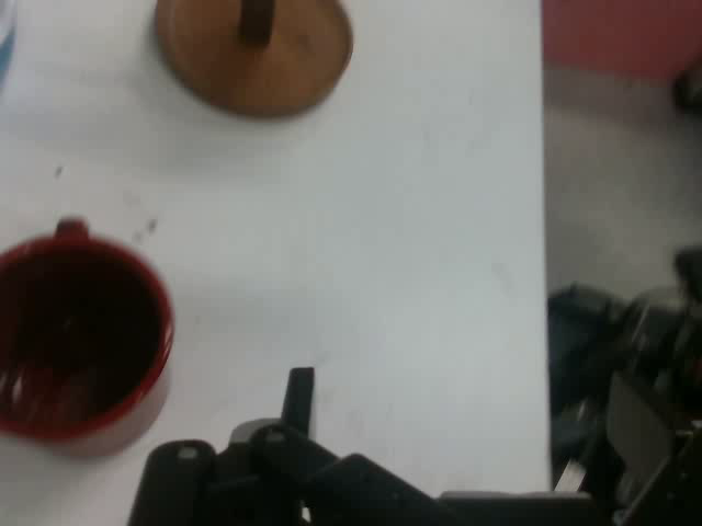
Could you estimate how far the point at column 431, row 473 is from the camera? Approximately 40.0 centimeters.
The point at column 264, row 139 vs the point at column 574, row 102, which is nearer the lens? The point at column 264, row 139.
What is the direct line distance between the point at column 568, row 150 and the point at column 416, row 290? Approximately 94.7 centimeters.
